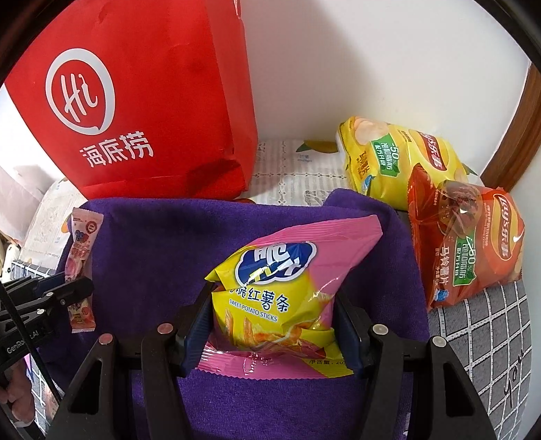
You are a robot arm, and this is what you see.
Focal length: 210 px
In this picture, how far from the camera is point [424, 246]?
[A] 7.0 cm
[B] 13.3 cm
[B]
In this picture, how far from the camera is point [125, 87]?
[A] 19.6 cm
[B] 9.5 cm
[C] 40.4 cm
[D] 4.6 cm
[B]
In this picture, how far from the camera is point [326, 153]?
[A] 25.2 cm
[B] 12.9 cm
[A]
